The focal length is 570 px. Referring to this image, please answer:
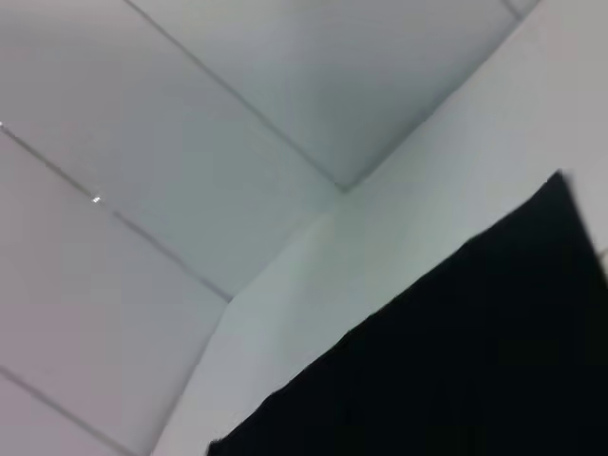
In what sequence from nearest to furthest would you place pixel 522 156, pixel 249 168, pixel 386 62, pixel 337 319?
1. pixel 522 156
2. pixel 337 319
3. pixel 386 62
4. pixel 249 168

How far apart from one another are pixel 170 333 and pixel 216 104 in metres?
0.444

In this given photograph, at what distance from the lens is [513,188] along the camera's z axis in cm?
53.1

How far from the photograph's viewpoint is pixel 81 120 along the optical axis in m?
1.053

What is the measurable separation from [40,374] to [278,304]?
0.401 metres

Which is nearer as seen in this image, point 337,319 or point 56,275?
point 337,319

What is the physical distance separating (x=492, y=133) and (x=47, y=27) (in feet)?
2.463

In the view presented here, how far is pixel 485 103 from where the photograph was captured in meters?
0.732

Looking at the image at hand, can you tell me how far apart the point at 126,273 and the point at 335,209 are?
429 mm

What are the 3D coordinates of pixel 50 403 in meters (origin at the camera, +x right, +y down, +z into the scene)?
(-0.413, 0.277, 0.928)

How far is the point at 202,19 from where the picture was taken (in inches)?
35.94

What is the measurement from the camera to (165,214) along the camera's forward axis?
113.4cm

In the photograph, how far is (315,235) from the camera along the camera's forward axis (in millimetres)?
1014

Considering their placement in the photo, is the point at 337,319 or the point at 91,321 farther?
the point at 91,321

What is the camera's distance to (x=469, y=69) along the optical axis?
2.871ft

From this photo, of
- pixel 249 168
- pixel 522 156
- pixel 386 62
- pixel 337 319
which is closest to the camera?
pixel 522 156

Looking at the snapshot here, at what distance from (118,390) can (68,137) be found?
0.471 m

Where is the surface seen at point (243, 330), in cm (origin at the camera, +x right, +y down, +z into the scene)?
(-11.4, 17.4, 99.7)

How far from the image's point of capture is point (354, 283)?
2.312 feet

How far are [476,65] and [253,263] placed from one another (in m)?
0.563

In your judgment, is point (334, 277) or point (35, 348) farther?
point (35, 348)

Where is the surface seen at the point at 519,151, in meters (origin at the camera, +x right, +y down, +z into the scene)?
(0.206, -0.077, 0.569)

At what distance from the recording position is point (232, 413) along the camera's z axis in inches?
30.45
